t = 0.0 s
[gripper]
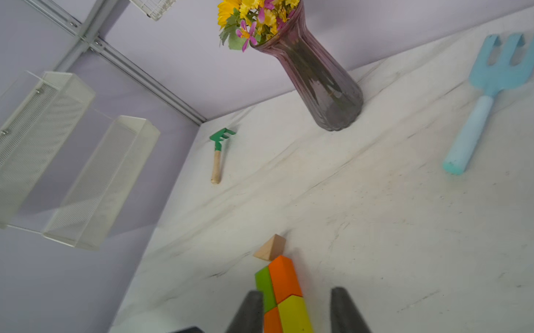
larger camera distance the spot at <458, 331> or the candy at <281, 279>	the candy at <281, 279>
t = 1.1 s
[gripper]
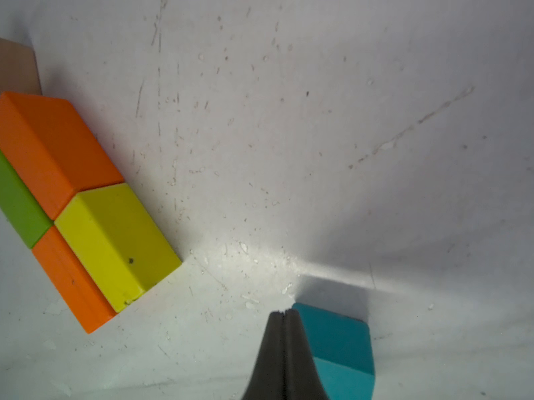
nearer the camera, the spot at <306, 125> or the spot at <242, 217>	the spot at <306, 125>
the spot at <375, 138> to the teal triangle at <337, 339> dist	90 mm
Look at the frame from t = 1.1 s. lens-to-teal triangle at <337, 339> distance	107 mm
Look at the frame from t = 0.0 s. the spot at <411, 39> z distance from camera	439 mm
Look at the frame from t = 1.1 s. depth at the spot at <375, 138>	98 mm
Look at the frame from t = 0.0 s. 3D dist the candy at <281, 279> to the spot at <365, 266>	125 mm
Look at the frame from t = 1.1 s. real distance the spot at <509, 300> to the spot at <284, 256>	104 mm
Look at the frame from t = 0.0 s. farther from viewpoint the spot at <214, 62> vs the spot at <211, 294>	the spot at <214, 62>
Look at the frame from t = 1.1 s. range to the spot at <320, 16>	94 mm
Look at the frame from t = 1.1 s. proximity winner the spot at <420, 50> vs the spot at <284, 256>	the spot at <420, 50>
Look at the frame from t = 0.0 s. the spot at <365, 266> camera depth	324 mm
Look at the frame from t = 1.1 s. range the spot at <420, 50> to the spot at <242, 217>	109 mm
